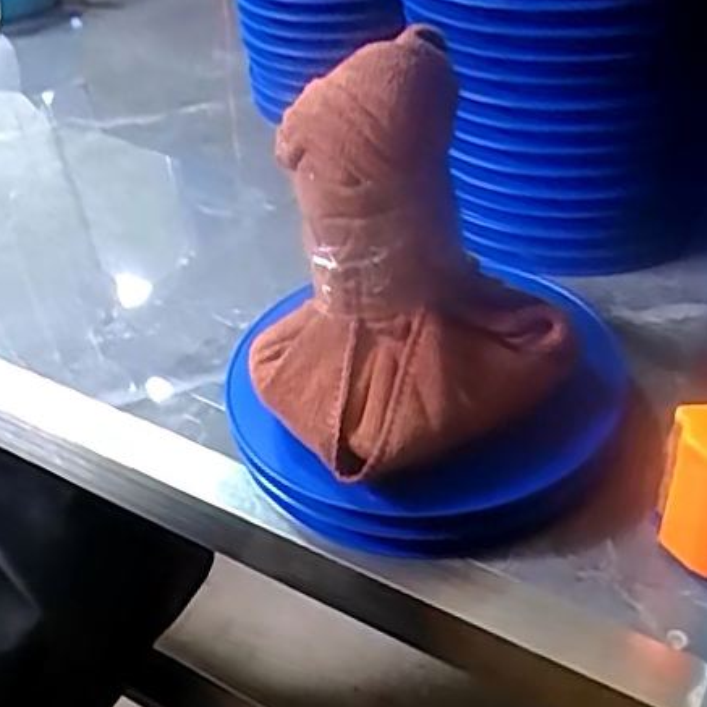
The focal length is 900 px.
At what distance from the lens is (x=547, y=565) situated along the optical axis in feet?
1.118

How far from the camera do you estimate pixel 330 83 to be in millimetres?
332

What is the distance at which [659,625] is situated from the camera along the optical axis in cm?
31.6

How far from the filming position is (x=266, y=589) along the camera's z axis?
2.855ft

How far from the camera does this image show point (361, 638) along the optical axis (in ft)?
2.732

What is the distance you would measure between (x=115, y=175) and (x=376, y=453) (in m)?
0.397

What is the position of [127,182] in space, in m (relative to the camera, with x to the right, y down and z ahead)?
(-0.156, -0.118, 0.632)

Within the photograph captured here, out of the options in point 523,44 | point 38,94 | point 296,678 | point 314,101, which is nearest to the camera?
point 314,101

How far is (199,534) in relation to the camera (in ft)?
1.333

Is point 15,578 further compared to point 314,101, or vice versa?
point 15,578

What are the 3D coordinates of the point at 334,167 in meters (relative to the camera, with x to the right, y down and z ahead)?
(-0.007, -0.066, 0.325)

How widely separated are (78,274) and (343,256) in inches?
10.21

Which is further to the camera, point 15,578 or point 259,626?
point 259,626

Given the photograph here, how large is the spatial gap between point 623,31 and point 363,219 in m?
0.181

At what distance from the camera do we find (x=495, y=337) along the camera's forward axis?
35.5 centimetres

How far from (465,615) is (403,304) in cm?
11.8

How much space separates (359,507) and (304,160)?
0.131 metres

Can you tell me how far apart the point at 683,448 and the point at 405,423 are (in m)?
0.098

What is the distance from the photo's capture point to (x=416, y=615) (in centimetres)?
34.1

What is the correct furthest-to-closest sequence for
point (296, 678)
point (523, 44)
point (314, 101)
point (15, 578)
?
point (296, 678)
point (15, 578)
point (523, 44)
point (314, 101)

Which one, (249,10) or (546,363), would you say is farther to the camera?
(249,10)

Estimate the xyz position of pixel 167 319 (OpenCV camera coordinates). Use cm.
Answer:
(-10.1, -1.8, 49.1)

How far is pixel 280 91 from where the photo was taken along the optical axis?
0.671 meters
